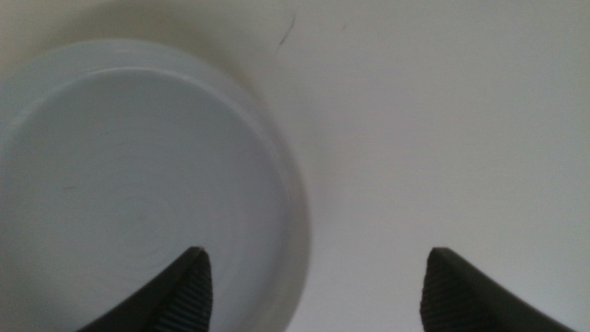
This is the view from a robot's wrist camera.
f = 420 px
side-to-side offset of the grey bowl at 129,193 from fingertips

8.8cm left, approximately.

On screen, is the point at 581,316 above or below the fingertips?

In the image, the point at 581,316 is below the fingertips.

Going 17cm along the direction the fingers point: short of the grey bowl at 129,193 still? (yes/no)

No

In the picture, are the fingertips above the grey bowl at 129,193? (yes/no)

No.

